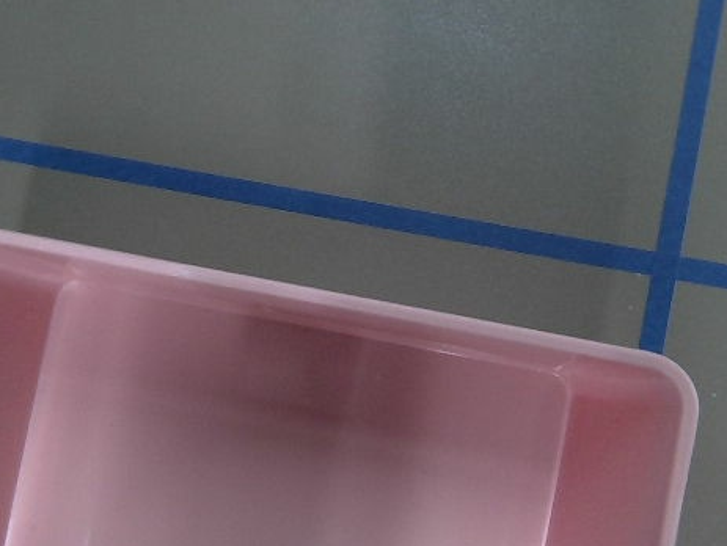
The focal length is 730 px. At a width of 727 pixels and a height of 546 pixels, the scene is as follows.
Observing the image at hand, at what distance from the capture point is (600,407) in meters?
0.278

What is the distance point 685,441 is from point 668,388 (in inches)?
0.61

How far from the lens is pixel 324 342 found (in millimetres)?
309

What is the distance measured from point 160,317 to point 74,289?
0.132ft

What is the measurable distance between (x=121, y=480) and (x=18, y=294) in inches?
3.52

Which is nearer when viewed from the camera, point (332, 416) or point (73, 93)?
point (332, 416)

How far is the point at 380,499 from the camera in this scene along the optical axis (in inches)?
11.88

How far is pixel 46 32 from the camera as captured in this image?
330mm

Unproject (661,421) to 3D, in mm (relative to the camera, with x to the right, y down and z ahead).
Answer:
(89, 44, 215)

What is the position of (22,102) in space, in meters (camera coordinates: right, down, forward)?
(-0.152, -0.076, 0.327)

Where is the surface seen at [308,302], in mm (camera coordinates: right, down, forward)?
(-16, 9, 211)

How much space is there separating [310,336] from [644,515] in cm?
15.0

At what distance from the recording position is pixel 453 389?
0.304 m

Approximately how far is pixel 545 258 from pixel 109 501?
0.213 meters

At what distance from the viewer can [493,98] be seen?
12.46 inches

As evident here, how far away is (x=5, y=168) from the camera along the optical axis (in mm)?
325

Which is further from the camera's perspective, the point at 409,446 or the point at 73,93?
the point at 73,93

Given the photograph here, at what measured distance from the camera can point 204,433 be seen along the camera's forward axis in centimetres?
30.8

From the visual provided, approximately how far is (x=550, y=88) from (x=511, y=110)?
0.019 m

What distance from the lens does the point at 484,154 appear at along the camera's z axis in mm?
315

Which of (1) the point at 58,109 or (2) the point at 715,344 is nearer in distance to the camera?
(2) the point at 715,344
